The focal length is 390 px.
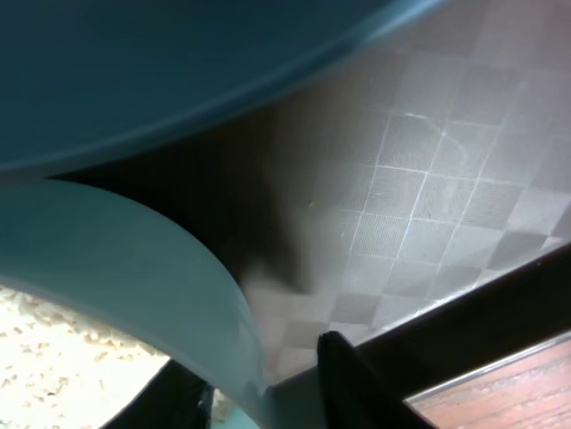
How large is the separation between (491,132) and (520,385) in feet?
0.32

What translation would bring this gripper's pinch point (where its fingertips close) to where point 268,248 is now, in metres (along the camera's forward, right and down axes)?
(0.005, 0.001, -0.025)

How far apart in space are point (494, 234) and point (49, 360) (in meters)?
0.13

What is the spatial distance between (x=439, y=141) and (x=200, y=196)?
0.06 meters

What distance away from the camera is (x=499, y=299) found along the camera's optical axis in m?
0.11

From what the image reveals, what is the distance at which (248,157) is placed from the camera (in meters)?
0.09

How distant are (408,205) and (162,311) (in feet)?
0.20

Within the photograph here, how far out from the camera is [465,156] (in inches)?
3.52

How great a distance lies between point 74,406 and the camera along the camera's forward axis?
4.56 inches

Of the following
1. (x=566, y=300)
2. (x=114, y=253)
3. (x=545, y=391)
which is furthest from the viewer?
(x=545, y=391)

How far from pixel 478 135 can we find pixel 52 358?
126mm

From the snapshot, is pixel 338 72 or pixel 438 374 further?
pixel 438 374

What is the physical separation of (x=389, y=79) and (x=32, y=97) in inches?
2.83

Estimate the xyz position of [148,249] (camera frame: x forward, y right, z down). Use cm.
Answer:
(7.4, -2.7, 0.7)

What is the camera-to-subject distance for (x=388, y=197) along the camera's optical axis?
94 millimetres

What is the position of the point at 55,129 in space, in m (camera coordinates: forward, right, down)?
(0.075, -0.047, -0.017)

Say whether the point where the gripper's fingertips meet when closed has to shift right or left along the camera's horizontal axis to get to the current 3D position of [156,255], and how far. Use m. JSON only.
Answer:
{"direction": "left", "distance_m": 0.019}

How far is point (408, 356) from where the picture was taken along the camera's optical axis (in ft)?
0.37

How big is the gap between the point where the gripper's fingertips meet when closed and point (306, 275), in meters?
0.02

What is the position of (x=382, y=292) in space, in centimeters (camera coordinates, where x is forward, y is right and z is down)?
(10.8, 2.7, 2.2)

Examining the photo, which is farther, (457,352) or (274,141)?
(457,352)

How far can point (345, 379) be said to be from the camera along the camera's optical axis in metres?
0.07

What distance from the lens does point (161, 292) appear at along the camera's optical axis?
2.70 inches

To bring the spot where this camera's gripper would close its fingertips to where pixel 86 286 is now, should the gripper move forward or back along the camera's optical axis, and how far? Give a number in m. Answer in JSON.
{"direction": "back", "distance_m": 0.035}

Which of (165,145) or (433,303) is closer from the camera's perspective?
(165,145)

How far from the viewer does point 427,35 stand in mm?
77

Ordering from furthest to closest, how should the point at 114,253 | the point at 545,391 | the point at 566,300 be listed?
the point at 545,391 > the point at 566,300 > the point at 114,253
